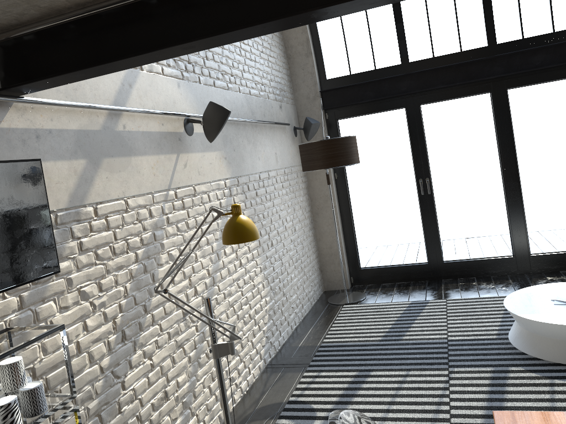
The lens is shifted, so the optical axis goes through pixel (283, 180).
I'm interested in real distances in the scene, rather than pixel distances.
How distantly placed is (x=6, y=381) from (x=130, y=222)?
1.18 m

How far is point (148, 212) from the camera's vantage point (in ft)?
9.90

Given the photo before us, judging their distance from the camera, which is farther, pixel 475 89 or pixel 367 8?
pixel 475 89

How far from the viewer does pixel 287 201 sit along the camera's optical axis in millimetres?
5599

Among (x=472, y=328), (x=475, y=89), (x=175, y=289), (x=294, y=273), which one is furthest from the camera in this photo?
(x=475, y=89)

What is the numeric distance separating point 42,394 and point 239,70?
139 inches

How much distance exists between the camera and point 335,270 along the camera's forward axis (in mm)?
6495

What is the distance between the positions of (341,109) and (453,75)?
1436 millimetres

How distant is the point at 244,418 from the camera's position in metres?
3.54

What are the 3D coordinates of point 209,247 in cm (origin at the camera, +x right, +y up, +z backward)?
(-55, -51, -368)

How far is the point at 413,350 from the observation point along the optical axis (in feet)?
13.8

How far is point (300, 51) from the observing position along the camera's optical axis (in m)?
6.35

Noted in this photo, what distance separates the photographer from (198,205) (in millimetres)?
3620

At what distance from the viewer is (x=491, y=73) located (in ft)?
19.1

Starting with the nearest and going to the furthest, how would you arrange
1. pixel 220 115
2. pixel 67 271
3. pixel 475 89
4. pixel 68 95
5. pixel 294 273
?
pixel 67 271 < pixel 68 95 < pixel 220 115 < pixel 294 273 < pixel 475 89

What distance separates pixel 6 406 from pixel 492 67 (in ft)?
18.9

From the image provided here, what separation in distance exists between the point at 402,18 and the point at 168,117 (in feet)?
12.5

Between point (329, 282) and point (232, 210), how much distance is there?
167 inches

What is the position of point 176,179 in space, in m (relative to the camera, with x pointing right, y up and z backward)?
(-0.73, 0.00, -3.37)

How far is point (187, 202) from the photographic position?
3.45m

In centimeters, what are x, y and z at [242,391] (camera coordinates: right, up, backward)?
(-32, -167, -387)

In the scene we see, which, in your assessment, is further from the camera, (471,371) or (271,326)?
(271,326)
